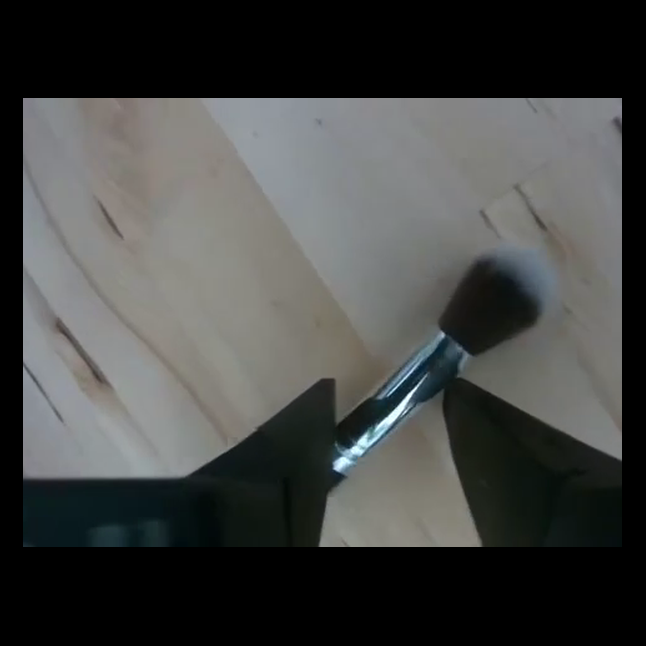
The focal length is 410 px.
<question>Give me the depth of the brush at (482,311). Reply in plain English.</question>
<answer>The brush at (482,311) sits about 3.6 inches away.</answer>
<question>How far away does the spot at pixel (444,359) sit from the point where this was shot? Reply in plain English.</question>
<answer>I'd say 3.7 inches.</answer>
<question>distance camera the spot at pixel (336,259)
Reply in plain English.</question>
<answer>Looks like 4.1 inches.</answer>
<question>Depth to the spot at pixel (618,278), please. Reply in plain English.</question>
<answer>Roughly 3.4 inches from the viewpoint.</answer>
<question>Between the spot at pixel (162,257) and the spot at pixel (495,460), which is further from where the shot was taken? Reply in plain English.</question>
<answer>It would be the spot at pixel (162,257).</answer>
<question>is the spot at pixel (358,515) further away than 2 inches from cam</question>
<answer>yep</answer>
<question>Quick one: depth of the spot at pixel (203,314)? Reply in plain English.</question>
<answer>4.6 inches.</answer>
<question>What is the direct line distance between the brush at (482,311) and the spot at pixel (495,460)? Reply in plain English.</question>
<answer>Around 1.3 inches.</answer>
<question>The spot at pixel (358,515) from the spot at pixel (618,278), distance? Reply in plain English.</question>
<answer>They're about 3.5 inches apart.</answer>
